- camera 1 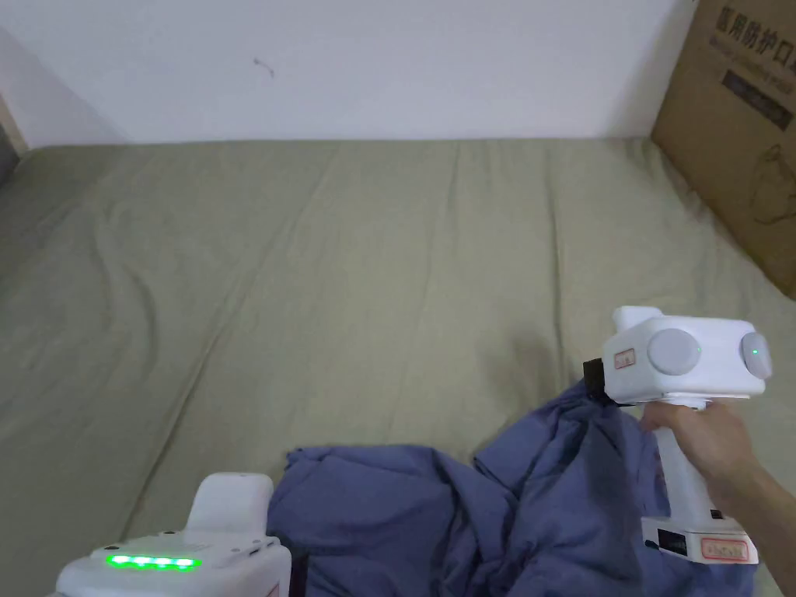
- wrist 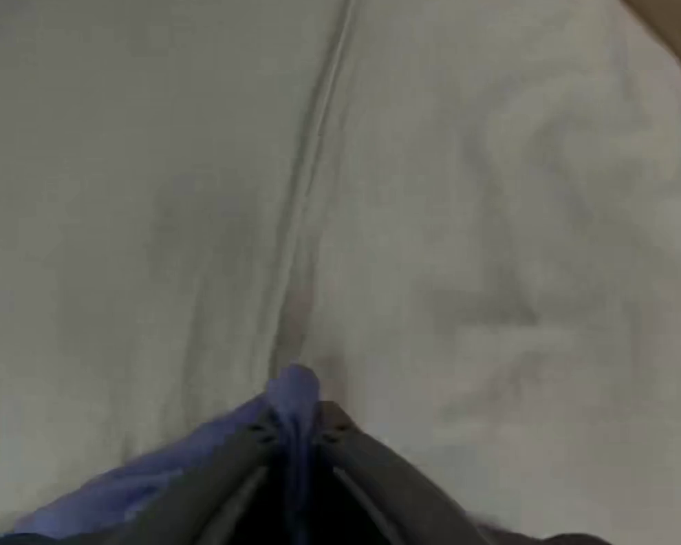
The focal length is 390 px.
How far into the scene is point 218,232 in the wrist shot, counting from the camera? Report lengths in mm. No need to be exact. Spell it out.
One hundred seventy-seven millimetres

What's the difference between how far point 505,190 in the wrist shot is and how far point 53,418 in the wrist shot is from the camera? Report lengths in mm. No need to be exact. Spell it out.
Fifty-one millimetres

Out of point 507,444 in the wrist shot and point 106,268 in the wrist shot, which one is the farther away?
Point 106,268 in the wrist shot

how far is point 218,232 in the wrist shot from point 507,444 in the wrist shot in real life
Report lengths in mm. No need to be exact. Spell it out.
One hundred fifty-nine millimetres

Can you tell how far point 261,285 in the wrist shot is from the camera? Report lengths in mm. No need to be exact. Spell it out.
One hundred sixty-seven millimetres

